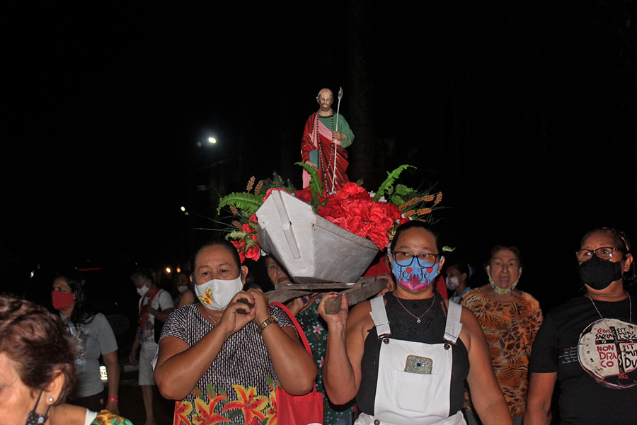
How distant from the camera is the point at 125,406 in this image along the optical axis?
9.66m

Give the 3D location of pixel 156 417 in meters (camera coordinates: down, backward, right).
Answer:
(3.28, -8.91, -2.59)

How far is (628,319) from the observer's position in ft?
11.0

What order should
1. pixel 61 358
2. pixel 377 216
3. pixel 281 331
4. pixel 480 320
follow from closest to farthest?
pixel 61 358, pixel 281 331, pixel 377 216, pixel 480 320

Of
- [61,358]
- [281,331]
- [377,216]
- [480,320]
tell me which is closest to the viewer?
[61,358]

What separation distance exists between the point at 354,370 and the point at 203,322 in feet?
2.98

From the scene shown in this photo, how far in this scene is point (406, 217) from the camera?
4184mm

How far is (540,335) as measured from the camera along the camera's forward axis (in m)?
3.51

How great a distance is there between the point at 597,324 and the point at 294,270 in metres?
1.89

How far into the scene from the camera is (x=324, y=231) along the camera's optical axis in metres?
3.43

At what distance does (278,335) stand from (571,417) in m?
1.80

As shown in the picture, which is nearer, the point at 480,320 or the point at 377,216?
the point at 377,216

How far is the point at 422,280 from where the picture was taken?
3.18 m

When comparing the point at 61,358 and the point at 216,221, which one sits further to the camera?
the point at 216,221

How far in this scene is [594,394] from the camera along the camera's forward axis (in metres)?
3.21

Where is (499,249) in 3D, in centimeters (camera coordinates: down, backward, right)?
(36, -538, 175)

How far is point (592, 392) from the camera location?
3225mm

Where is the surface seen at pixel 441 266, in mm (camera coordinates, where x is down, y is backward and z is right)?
(321, -3309, 729)

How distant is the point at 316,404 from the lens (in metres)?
3.13

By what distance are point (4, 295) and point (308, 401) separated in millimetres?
1707

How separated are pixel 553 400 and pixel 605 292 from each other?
18.7 ft

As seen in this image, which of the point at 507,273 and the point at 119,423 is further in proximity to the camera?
the point at 507,273

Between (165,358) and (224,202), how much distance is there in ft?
3.97
